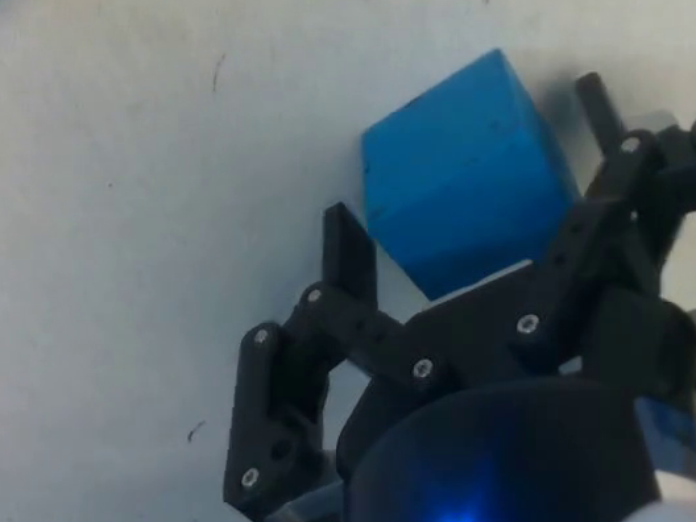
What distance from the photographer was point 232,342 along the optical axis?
0.32 m

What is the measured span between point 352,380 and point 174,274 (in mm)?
89

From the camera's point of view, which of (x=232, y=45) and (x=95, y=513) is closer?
(x=232, y=45)

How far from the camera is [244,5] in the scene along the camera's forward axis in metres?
0.23

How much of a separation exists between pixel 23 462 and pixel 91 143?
177mm

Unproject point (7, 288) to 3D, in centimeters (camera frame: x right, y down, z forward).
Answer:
(-12.4, 1.0, 29.9)

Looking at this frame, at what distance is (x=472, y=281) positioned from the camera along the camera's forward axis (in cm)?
22.6

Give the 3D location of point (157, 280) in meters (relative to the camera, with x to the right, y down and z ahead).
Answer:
(-0.070, 0.007, 0.297)

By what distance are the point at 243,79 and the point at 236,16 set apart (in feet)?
0.06

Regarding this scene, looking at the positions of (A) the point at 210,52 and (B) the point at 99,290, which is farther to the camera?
(B) the point at 99,290

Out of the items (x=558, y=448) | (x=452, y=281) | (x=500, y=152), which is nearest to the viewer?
(x=558, y=448)

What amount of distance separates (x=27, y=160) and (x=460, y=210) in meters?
0.14

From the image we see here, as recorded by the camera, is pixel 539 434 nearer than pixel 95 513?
Yes

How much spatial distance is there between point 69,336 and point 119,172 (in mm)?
83

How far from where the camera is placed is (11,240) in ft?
0.93

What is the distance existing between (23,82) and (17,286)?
85mm

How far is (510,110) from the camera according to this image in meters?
0.21

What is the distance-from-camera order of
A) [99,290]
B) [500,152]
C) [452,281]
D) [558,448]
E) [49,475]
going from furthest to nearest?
[49,475] > [99,290] > [452,281] > [500,152] > [558,448]

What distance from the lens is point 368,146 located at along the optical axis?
0.25 metres

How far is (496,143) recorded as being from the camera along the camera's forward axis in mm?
206

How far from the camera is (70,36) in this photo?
0.24 meters

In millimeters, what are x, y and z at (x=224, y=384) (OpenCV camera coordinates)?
(-51, 51, 333)

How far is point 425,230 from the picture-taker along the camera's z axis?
217mm
